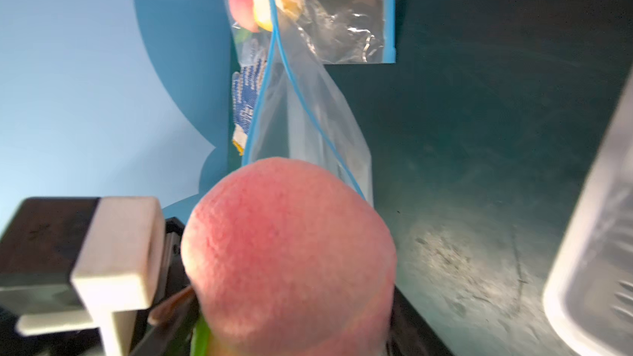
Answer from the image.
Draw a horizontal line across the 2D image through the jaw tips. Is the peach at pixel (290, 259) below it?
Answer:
No.
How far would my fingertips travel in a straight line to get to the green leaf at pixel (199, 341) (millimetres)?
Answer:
I'd put it at 31 millimetres.
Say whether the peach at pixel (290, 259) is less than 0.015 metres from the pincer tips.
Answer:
no
